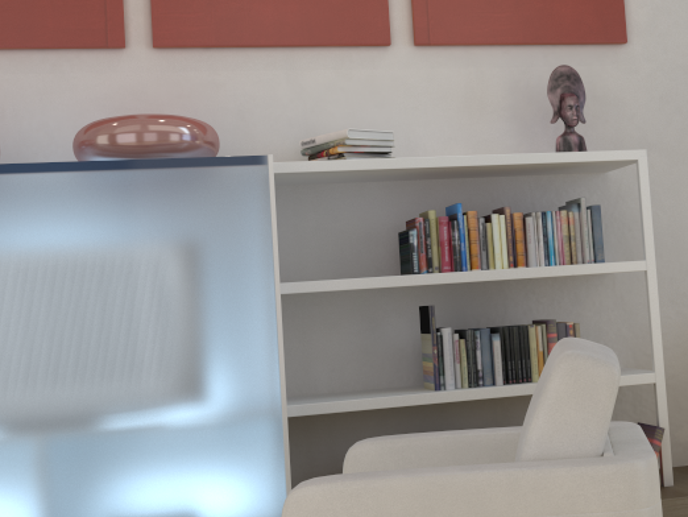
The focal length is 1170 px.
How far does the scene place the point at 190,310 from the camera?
424cm

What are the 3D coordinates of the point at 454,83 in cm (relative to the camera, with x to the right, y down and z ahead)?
(49, -77, 514)

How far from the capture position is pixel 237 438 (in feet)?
13.9

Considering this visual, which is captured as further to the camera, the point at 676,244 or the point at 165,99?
the point at 676,244

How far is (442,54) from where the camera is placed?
5137 mm

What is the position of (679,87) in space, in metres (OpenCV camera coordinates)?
(1.56, -0.80, 5.31)

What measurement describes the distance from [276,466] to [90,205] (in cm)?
113

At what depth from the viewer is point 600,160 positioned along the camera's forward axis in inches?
187

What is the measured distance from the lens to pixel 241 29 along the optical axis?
16.3ft

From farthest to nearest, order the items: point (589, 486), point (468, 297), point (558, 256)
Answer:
point (468, 297), point (558, 256), point (589, 486)

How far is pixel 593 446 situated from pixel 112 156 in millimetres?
2243

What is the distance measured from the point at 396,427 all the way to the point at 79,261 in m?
1.58

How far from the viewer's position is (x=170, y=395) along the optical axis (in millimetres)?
4212

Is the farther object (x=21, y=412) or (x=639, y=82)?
(x=639, y=82)

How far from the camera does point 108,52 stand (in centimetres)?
491

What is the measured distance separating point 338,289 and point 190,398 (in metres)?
0.71

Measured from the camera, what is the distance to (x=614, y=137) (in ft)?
17.2

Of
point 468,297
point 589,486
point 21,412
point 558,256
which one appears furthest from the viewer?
point 468,297

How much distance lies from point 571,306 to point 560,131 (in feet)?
2.60

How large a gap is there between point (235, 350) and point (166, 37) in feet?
4.75

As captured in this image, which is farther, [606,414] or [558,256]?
[558,256]

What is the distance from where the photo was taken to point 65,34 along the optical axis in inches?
191

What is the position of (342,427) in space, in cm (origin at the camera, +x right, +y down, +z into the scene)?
(0, 71, 498)
